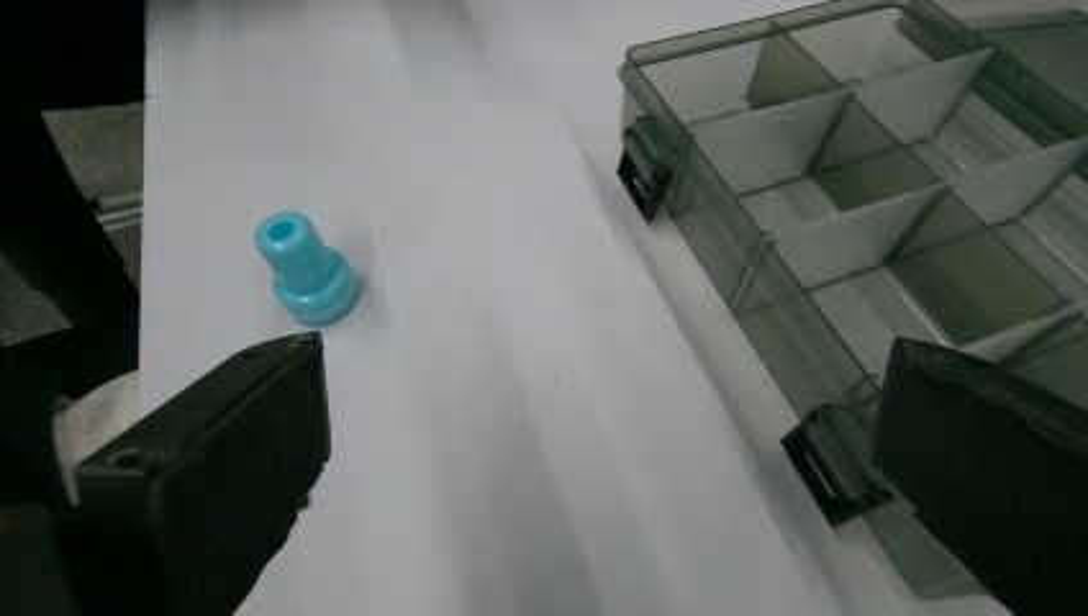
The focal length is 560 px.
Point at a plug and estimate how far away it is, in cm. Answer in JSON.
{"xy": [304, 270], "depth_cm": 17.7}
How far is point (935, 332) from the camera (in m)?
0.187
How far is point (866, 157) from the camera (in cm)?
19.6
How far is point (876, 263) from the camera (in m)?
0.200
